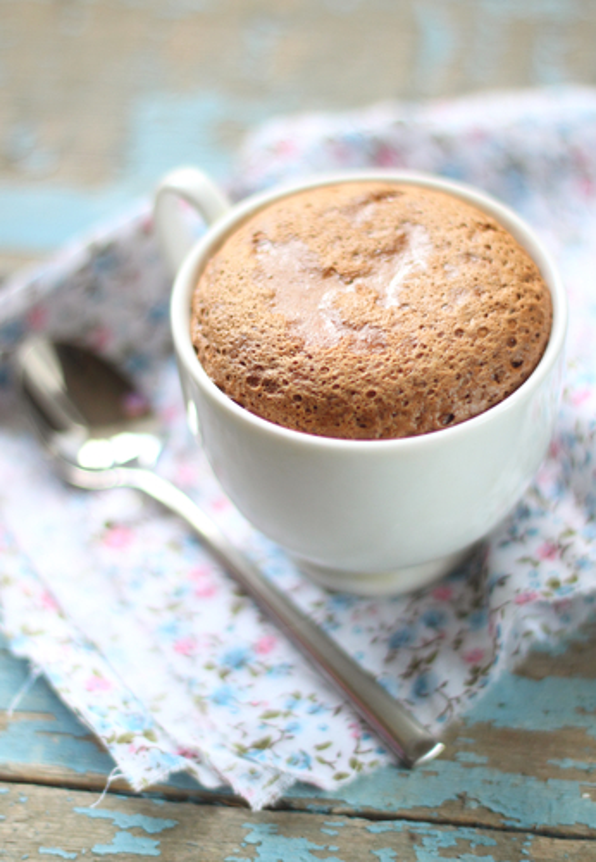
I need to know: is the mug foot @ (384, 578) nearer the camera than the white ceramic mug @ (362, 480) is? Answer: no
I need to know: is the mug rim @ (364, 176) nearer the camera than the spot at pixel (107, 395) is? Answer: yes
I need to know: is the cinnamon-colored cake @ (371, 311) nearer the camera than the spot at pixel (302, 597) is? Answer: yes
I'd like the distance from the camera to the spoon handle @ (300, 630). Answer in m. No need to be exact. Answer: 0.26
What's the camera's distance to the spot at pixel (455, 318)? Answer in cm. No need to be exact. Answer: 23
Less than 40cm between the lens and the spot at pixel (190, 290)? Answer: yes
